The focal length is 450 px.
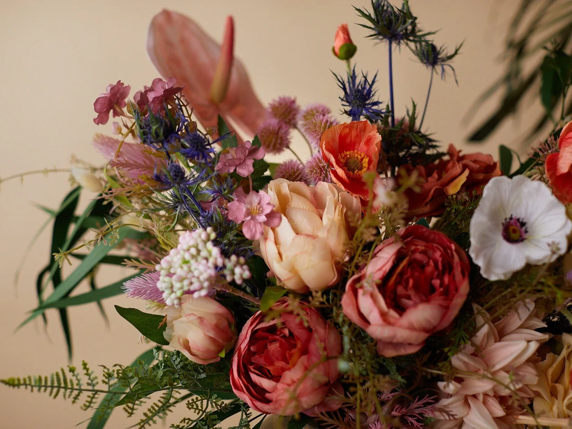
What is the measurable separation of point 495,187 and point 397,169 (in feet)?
0.60

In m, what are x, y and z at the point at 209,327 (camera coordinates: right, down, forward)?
(-0.06, 0.08, 0.34)

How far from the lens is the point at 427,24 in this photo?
1205 mm

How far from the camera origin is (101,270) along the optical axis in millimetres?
1368

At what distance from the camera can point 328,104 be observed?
1.28 meters

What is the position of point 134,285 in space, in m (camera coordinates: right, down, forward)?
(-0.12, 0.06, 0.37)

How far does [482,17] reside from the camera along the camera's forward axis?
120 centimetres

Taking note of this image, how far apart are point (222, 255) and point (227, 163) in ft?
0.23

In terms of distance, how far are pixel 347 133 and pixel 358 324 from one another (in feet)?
0.55

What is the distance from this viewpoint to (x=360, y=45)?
1212mm

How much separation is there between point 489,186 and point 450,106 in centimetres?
105

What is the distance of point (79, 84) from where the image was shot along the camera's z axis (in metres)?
1.26

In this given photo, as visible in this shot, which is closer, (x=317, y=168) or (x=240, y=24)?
(x=317, y=168)

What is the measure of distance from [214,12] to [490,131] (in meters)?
0.78

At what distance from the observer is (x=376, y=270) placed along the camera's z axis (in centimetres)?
30

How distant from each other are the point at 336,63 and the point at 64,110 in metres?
0.77

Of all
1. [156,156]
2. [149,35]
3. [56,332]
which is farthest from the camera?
[56,332]

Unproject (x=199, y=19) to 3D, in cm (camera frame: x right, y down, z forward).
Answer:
(-24, -54, 125)

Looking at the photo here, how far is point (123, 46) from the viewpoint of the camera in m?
1.24

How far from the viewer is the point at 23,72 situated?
1.25 m

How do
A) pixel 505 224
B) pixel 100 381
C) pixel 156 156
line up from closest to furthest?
pixel 505 224, pixel 156 156, pixel 100 381

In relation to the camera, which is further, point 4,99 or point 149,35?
point 4,99

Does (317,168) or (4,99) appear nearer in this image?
(317,168)
